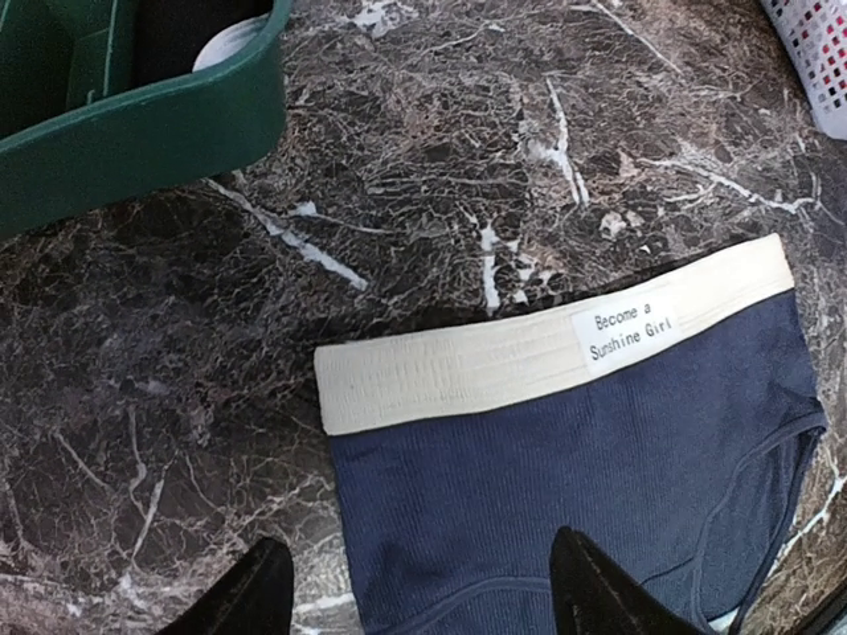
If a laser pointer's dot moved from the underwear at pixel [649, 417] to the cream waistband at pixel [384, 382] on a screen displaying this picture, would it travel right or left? Left.
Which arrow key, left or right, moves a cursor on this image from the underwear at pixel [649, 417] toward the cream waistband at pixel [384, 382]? Left.
